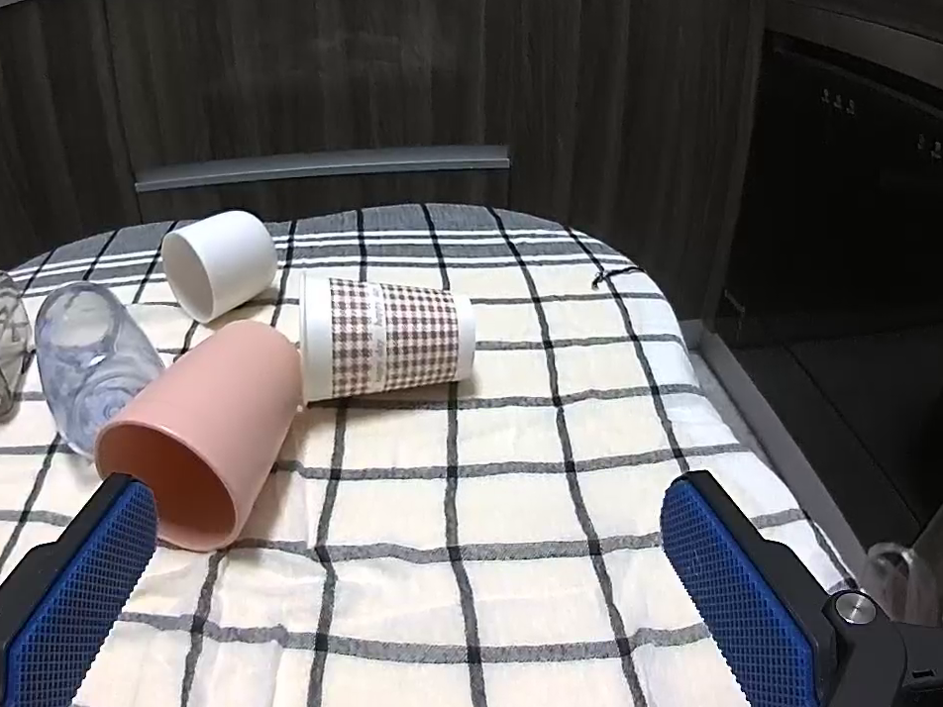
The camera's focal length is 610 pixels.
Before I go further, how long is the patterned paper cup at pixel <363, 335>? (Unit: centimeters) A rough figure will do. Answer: I'd put the patterned paper cup at pixel <363, 335> at 9 centimeters.
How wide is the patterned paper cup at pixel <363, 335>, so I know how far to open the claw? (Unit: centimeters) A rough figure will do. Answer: Maybe 6 centimeters.
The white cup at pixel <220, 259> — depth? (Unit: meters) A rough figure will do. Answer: Its depth is about 0.39 meters.
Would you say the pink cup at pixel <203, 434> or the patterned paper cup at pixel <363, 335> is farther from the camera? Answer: The patterned paper cup is farther.
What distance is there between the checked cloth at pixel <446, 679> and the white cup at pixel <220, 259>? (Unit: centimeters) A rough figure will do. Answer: ~29 centimeters
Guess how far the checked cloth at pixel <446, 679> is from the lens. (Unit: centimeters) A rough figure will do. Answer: It's roughly 20 centimeters from the lens.
